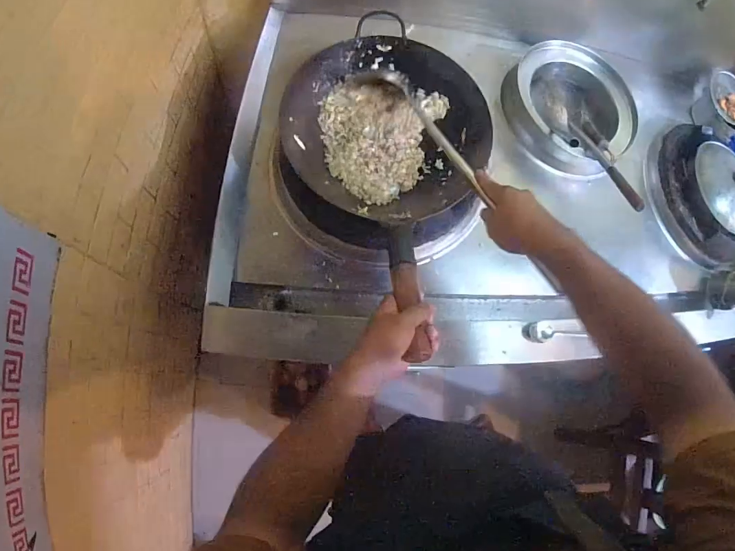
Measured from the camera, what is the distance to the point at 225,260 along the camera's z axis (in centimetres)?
66.5

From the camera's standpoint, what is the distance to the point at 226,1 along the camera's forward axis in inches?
34.57

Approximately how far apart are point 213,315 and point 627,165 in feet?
2.960

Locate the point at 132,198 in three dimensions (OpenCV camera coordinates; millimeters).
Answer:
(-483, -139, 760)

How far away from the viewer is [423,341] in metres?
0.507

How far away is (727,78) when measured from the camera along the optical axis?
2.382 ft

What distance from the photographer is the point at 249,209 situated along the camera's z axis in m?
0.709

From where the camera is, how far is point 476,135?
66.7 cm

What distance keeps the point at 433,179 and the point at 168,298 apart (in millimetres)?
712

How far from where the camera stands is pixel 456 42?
82.6cm

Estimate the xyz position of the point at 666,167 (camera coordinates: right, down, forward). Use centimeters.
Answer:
(66.9, -22.5, 75.6)

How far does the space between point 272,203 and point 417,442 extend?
0.487 metres

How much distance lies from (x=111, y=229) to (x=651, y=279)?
1084mm

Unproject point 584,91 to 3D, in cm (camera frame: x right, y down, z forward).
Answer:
(50.0, -41.8, 82.0)

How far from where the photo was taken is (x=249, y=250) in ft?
2.265

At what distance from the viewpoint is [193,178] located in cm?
109.5

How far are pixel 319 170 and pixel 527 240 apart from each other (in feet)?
1.196
